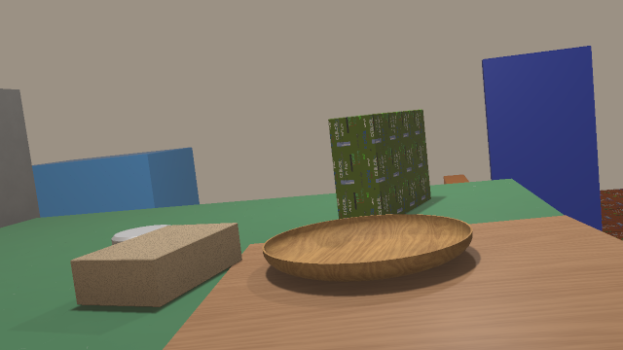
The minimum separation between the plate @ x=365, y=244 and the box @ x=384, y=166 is 7.1 centimetres.
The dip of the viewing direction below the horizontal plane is 5°.
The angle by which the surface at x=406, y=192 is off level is 90°.
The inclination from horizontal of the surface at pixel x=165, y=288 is 90°.
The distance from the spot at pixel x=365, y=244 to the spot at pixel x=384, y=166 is 16.7 centimetres.
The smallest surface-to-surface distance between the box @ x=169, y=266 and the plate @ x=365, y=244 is 4.6 centimetres.
